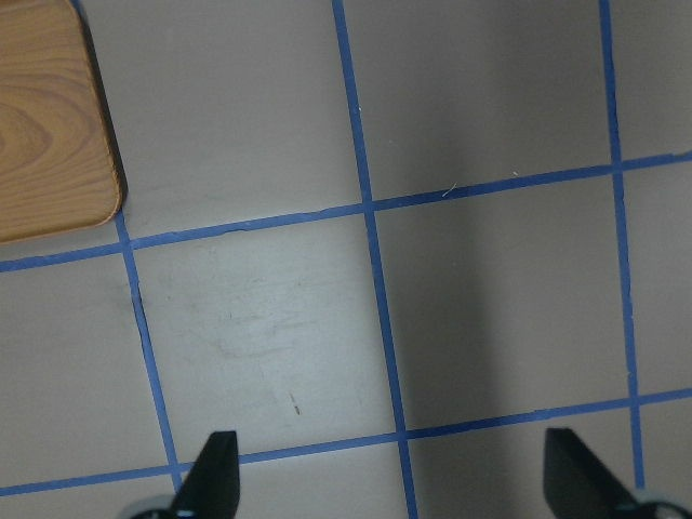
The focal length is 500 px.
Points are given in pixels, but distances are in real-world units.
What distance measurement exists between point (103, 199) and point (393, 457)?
38.9cm

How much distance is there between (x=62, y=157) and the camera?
47.6 cm

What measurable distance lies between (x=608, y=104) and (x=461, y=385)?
0.306 metres

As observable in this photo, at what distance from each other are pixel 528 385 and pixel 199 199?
377 mm

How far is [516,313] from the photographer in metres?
0.499

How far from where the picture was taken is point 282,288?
19.55 inches

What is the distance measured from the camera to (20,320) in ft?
1.648

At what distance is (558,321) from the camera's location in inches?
19.67

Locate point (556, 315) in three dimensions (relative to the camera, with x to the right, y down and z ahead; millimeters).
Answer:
(205, 56, 499)

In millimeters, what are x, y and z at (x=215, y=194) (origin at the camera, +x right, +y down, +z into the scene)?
(-131, -62, 484)

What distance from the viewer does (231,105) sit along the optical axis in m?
0.472

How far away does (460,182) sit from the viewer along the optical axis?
48.1 cm

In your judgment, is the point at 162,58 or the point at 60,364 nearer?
the point at 162,58

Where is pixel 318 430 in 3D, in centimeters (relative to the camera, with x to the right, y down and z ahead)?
(-3.3, 17.8, 51.8)

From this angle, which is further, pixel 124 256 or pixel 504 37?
pixel 124 256

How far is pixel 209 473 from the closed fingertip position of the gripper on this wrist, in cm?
6.1

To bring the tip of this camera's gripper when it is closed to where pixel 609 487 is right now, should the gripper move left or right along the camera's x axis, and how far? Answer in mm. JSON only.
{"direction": "right", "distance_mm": 47}

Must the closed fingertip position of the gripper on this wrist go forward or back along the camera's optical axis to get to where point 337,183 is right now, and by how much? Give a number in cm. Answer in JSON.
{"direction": "forward", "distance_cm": 32.1}

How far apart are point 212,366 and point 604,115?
45.4 centimetres

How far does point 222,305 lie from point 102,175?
16.8cm

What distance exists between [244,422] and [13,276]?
27.3 cm

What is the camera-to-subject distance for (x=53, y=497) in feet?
1.737

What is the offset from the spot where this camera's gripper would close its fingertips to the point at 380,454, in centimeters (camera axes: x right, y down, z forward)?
(1.9, 14.6, 36.0)

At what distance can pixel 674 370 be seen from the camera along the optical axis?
1.661 feet

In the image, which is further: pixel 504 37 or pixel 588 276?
pixel 588 276
